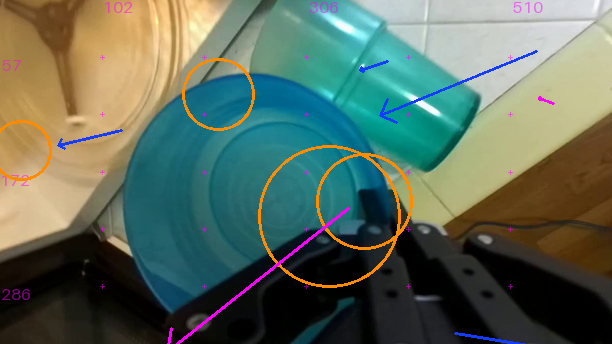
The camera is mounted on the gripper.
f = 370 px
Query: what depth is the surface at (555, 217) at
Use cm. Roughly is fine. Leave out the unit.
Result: 102
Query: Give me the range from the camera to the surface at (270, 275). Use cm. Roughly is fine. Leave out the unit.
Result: 10
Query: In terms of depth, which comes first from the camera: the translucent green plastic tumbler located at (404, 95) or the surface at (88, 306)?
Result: translucent green plastic tumbler located at (404, 95)
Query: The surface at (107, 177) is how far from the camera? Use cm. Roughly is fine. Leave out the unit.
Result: 35
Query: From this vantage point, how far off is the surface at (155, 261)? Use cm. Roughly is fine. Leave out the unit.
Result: 17
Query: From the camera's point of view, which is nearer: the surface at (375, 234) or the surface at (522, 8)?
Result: surface at (375, 234)
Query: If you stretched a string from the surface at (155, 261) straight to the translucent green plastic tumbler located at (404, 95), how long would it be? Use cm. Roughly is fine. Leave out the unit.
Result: 17
